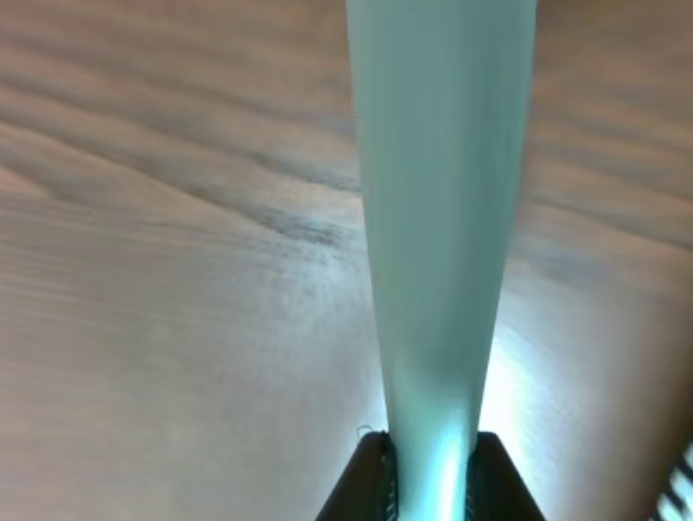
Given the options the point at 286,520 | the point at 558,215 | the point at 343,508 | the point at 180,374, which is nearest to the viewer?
the point at 343,508

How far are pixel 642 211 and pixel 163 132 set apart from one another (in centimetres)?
14.9

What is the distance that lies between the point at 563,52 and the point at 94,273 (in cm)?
16.9

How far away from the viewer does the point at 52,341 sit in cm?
22.0

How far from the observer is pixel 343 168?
0.569ft

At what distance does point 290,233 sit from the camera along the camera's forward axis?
18.5cm

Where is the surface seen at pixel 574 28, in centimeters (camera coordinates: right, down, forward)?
(6.2, -6.4, 14.5)

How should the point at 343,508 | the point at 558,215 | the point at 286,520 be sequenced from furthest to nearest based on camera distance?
the point at 286,520 > the point at 558,215 > the point at 343,508

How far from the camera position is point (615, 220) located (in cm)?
16.3

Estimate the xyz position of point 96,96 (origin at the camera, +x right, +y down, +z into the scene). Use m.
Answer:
(-0.074, -0.049, 0.180)

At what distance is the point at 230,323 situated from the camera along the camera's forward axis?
0.665ft

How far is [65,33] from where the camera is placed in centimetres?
17.4

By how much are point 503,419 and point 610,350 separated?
46 millimetres

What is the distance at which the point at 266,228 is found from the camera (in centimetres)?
18.6

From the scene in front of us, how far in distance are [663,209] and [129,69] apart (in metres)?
0.166

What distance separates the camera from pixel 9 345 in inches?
8.83

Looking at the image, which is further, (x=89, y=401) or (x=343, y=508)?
(x=89, y=401)

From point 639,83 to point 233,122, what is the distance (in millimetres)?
119

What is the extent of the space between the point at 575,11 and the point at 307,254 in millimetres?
108

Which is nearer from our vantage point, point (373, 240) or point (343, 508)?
point (343, 508)

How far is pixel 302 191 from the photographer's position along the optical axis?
17.9 cm

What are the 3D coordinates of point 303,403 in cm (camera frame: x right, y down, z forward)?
(-1.5, 5.3, 21.1)

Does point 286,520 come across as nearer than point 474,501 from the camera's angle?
No
